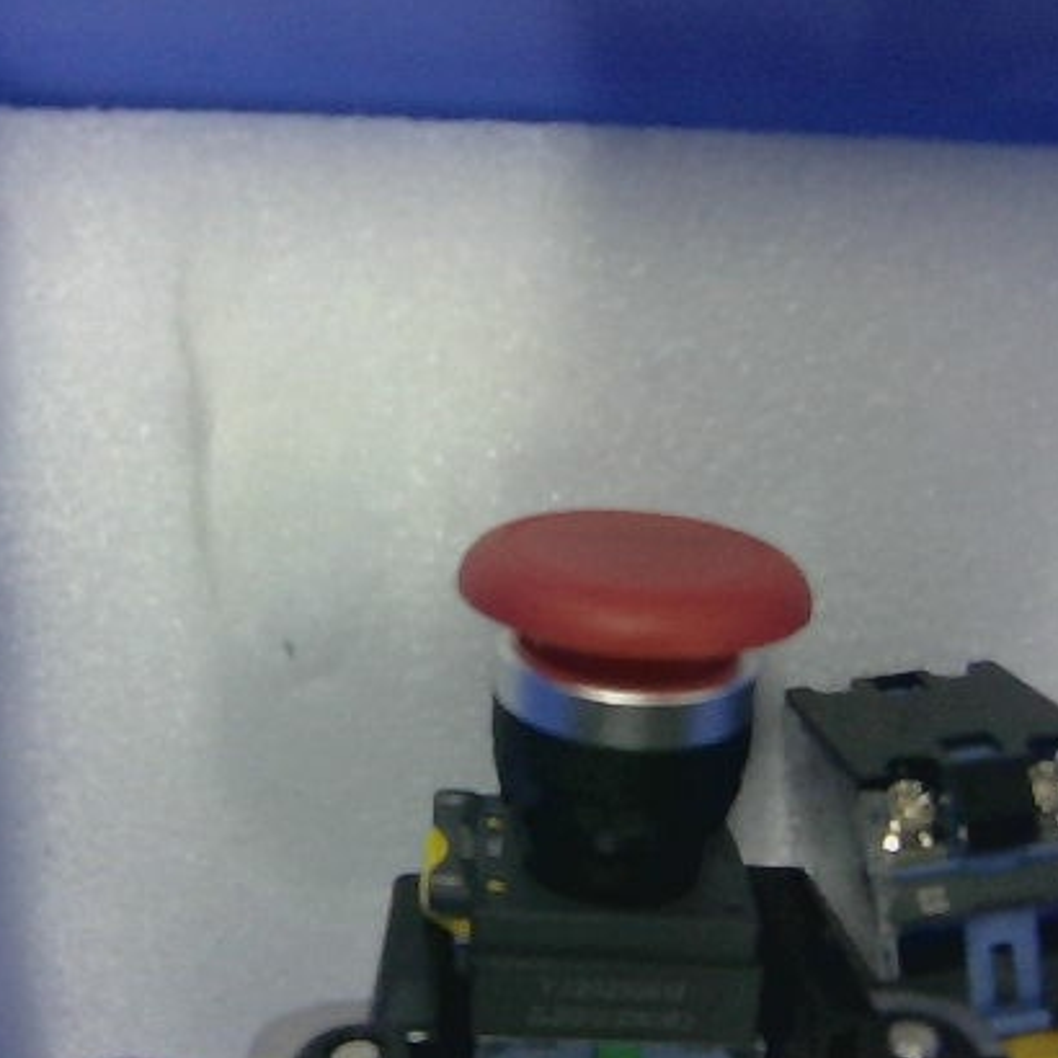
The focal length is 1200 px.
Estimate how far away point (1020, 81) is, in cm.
14.4
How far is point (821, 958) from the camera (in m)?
0.131
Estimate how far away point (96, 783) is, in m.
0.165
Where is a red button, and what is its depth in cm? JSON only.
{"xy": [618, 599], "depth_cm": 12.9}
